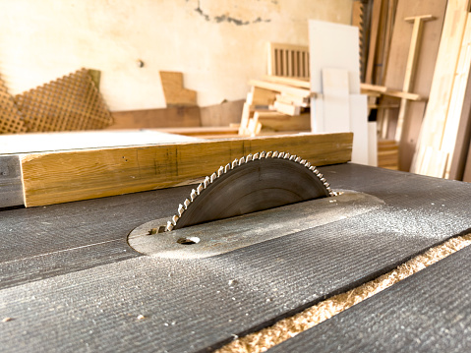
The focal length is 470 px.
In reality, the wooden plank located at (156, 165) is 7.2 cm wide.
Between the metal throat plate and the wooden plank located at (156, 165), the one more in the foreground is the metal throat plate.
